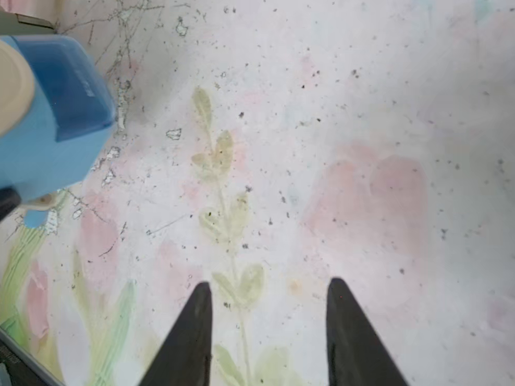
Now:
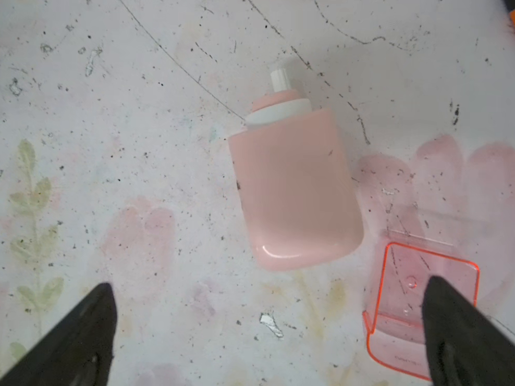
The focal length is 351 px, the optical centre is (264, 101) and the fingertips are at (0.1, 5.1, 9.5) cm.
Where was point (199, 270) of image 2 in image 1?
[494, 270]
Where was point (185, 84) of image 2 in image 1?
out of view
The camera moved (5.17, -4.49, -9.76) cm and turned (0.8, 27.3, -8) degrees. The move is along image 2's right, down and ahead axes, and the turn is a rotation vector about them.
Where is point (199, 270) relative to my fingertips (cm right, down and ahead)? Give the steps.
Match in image 1: (494, 270)
Lens distortion: small
Corrected for the turn = (494, 270) rotated by (-0.8, -27.3, 8) degrees = (281, 266)
Disparity in x = 281 − 199 = 82 px
Pixels from centre = 281 − 264 = 17 px
Depth = (focal length × move right − pixels from centre × move ahead) / disparity = (351 × 5.17 − 17 × (-9.76)) / 82 = (1814.67 − (-165.92)) / 82 = 1980.59 / 82 = 24.2 cm
Right of the camera ≈ -4.5 cm
Down from the camera ≈ 10.9 cm
Offset = (right, down, depth) − fingertips = (-4.5, 10.9, 24.2) − (0.1, 5.1, 9.5) = (-4.6, 5.8, 14.7) cm
Between the fingers? no
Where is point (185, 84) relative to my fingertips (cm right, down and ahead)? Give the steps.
Match in image 1: out of view, so can't triangulate
Depth ≈ 25.5 cm
Right of the camera = (x − centre x) × depth / focal length = (185 − 264) × 25.5 / 351 = -5.7 cm
Down from the camera = (y − centre y) × depth / focal length = (84 − 101) × 25.5 / 351 = -1.2 cm
Offset = (right, down, depth) − fingertips = (-5.7, -1.2, 25.5) − (0.1, 5.1, 9.5) = (-5.8, -6.3, 16.0) cm
Between the fingers? no
